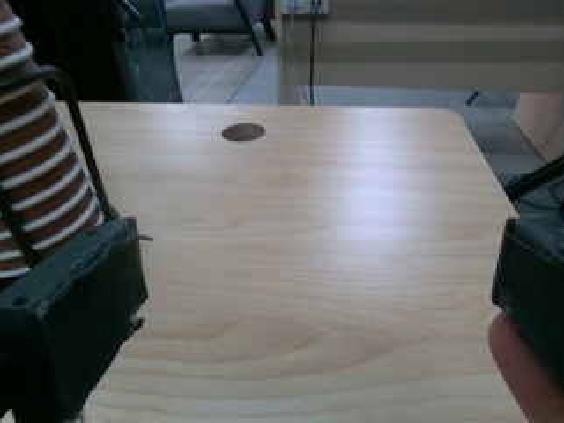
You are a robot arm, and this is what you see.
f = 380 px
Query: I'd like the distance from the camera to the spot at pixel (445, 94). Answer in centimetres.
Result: About 233.1 cm.
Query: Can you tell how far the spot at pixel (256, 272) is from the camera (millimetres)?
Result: About 257 mm.
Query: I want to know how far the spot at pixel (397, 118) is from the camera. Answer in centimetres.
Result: About 45.4 cm.
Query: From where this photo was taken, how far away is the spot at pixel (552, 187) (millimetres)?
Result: About 1421 mm.
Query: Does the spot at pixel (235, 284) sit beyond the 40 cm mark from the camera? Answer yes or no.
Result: No.
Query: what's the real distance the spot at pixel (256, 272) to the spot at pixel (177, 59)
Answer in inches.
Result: About 130.8 in.
